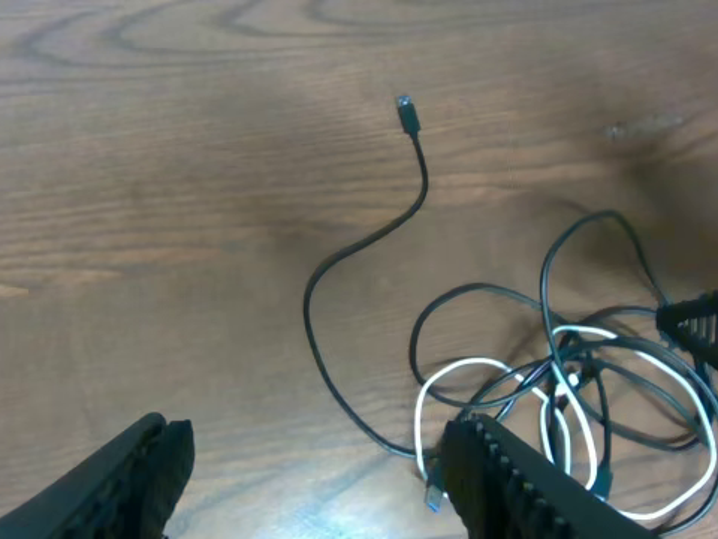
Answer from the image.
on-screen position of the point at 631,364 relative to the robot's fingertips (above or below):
above
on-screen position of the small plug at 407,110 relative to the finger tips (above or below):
above
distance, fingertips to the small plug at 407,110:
17in
